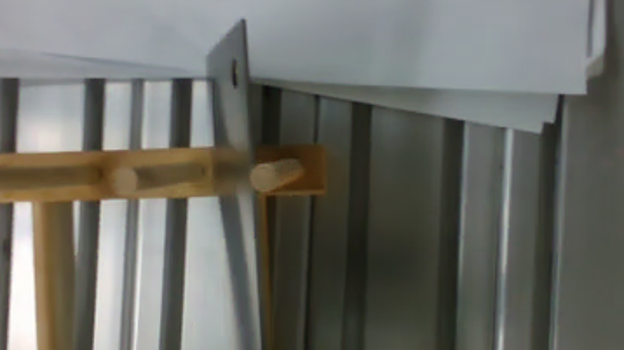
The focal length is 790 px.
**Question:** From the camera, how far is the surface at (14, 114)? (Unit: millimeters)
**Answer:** Approximately 355 millimetres.

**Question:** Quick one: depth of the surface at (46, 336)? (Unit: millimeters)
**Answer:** 343 millimetres, roughly.

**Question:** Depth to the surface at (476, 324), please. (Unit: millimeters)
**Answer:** Looks like 336 millimetres.

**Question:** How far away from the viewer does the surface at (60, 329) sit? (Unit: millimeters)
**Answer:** 347 millimetres.

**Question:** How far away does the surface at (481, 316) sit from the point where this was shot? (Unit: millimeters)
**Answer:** Around 336 millimetres.

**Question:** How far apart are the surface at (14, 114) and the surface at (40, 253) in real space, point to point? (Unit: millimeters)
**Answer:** Just about 65 millimetres.

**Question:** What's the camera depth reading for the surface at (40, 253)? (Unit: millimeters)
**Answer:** Around 342 millimetres.

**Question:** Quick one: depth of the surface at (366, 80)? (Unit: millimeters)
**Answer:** About 326 millimetres.

